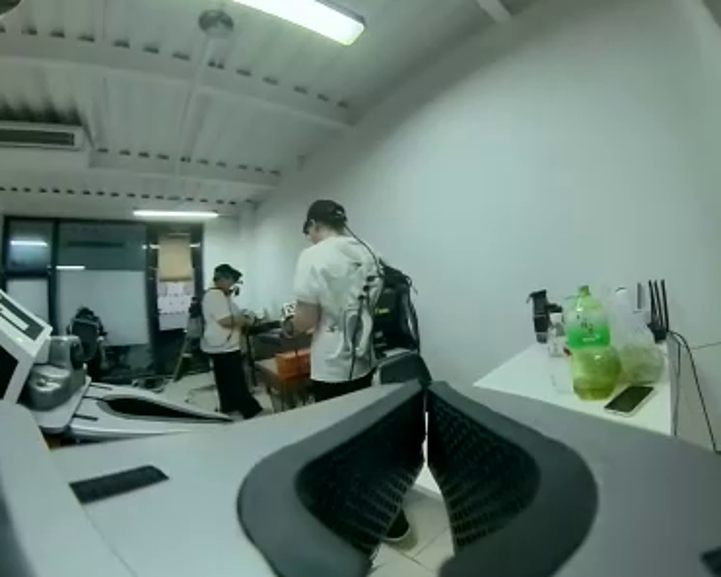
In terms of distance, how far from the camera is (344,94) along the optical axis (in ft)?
7.833

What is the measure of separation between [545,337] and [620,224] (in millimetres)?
649

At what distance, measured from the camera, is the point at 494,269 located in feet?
5.190

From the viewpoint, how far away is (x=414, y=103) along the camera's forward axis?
1953 millimetres

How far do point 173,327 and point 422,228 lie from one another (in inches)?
182.30

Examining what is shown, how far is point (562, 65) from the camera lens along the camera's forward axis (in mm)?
1043

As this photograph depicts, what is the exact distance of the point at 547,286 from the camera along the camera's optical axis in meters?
1.336

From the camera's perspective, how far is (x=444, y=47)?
5.458 ft

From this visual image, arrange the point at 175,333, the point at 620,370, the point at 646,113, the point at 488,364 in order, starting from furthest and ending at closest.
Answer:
1. the point at 175,333
2. the point at 488,364
3. the point at 646,113
4. the point at 620,370

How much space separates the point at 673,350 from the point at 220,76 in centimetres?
328.5

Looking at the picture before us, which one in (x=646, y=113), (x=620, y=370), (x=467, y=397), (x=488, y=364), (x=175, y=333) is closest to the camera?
(x=467, y=397)

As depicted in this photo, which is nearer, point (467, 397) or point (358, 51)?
point (467, 397)

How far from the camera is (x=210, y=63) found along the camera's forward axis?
188.9 cm

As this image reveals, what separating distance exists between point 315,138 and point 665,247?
337.6 centimetres

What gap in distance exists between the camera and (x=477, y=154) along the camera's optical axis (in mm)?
1580

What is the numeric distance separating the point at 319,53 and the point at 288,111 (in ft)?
2.078

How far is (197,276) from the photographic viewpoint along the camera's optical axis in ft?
16.080

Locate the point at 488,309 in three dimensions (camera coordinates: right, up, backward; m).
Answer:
(0.751, -0.144, -1.640)

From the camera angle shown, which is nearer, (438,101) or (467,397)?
(467,397)

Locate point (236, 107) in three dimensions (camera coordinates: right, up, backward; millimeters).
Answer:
(-1291, 1695, -2514)

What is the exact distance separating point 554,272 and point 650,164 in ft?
2.342

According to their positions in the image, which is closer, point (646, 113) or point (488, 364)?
point (646, 113)

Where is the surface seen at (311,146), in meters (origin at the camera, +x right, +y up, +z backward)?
(-0.644, 1.697, -3.348)
